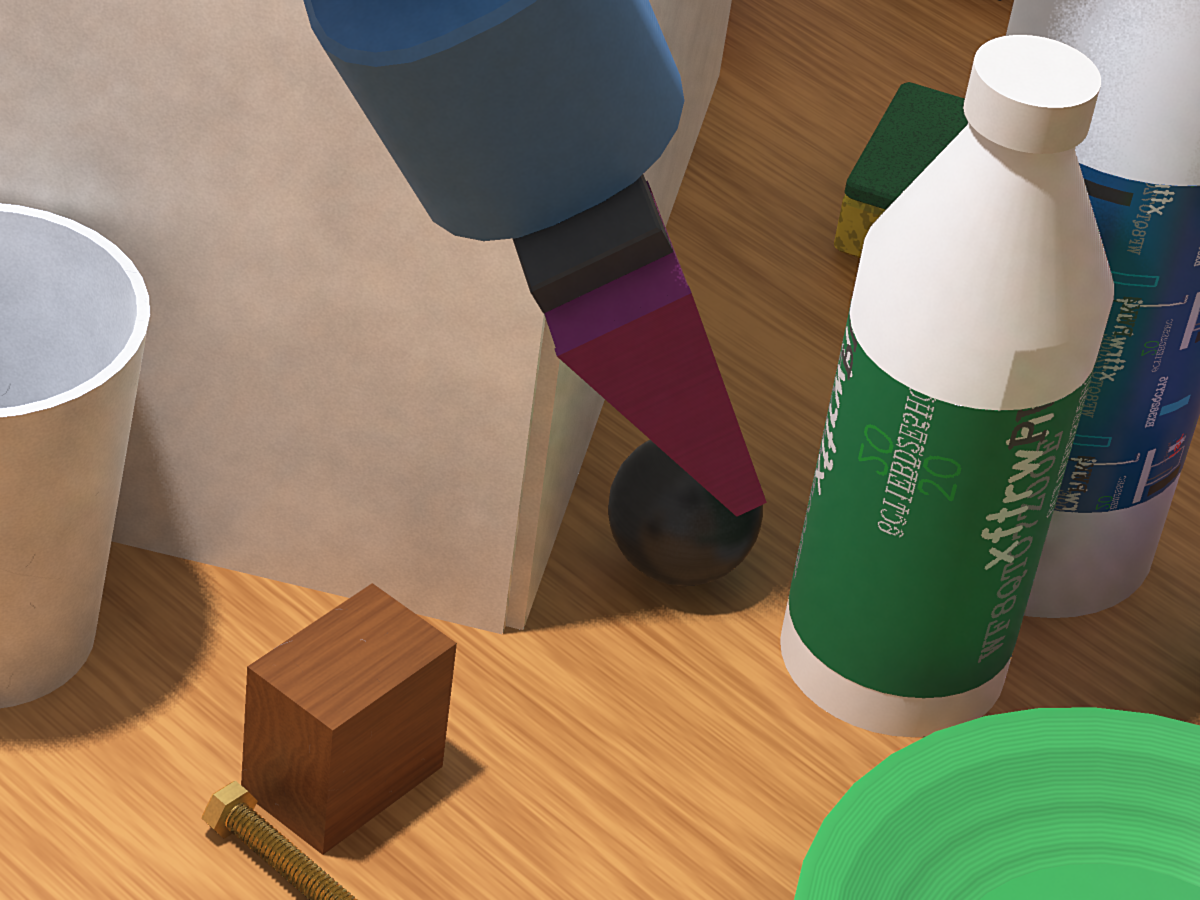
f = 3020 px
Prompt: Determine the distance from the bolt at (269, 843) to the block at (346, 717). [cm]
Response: 4.0

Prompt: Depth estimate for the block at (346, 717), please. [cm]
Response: 72.6

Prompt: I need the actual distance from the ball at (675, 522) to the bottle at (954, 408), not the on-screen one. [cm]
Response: 10.8

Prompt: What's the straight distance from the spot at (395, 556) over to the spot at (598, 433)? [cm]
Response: 10.0

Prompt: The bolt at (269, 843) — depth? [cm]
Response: 73.9

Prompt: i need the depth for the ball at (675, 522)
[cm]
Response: 81.1

